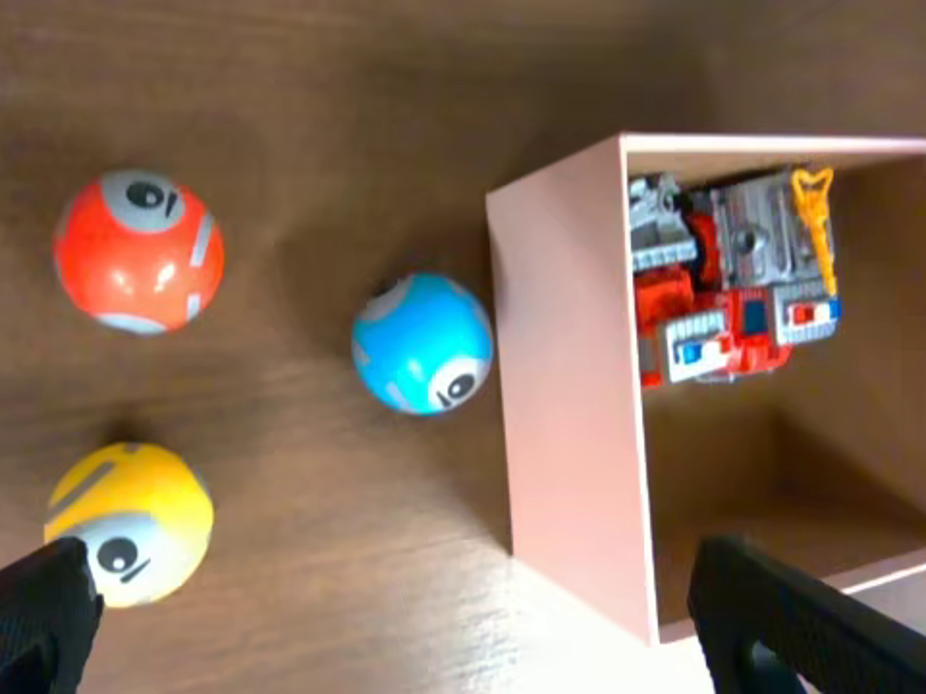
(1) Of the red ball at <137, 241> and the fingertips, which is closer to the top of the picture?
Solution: The red ball at <137, 241> is closer to the top edge than the fingertips.
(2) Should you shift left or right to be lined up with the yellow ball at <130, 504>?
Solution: Looks like left.
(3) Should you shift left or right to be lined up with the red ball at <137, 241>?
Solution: Looks like left.
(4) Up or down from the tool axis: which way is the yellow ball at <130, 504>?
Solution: It's down in the gripper's frame.
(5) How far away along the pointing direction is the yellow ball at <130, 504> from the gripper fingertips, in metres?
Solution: I'd say 0.095m.
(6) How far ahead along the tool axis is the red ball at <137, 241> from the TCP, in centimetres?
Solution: About 13.4cm along the axis.
